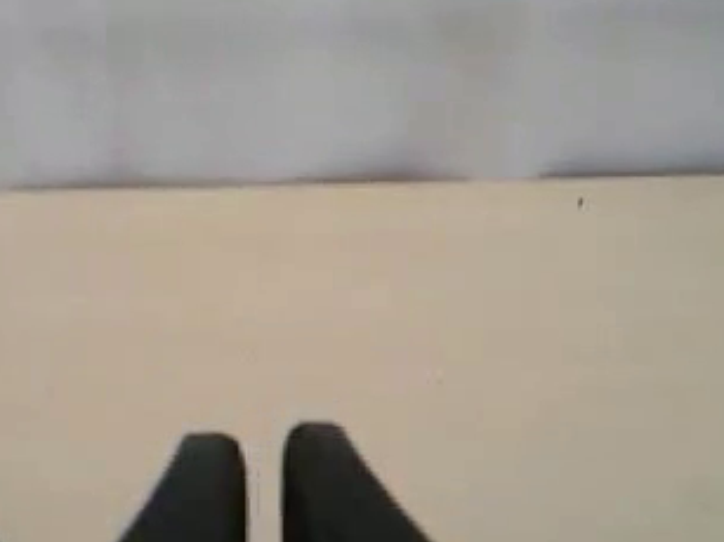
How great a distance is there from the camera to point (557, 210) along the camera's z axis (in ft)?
2.25

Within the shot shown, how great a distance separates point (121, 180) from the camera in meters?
0.69

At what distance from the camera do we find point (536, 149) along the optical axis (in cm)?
69.4

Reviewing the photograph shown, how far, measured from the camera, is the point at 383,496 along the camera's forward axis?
0.10 metres

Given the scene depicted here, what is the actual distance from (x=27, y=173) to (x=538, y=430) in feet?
1.11

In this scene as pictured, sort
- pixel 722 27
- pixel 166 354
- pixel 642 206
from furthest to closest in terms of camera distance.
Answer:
pixel 642 206, pixel 722 27, pixel 166 354

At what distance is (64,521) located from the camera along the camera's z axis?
20.17 inches

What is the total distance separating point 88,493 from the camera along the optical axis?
0.53 m

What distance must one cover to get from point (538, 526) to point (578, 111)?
0.846ft

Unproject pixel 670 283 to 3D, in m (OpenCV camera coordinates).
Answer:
(0.160, 0.006, 0.639)

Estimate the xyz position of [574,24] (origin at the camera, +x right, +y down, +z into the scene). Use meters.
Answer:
(0.111, -0.131, 0.634)

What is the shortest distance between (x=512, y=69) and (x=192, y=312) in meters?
0.22

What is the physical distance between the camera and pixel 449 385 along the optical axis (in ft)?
1.90

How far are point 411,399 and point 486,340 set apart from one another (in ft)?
0.19

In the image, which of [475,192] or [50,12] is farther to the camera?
[475,192]

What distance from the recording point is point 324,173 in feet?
2.29

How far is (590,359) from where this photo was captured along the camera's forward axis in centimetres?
59.6

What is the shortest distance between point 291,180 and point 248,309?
0.374ft

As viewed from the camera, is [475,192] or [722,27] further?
[475,192]

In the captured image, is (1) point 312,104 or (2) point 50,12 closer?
(2) point 50,12

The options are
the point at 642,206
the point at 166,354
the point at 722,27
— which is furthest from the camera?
the point at 642,206

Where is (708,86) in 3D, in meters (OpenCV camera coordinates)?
(0.188, -0.102, 0.669)

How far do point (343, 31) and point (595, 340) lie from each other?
208 millimetres
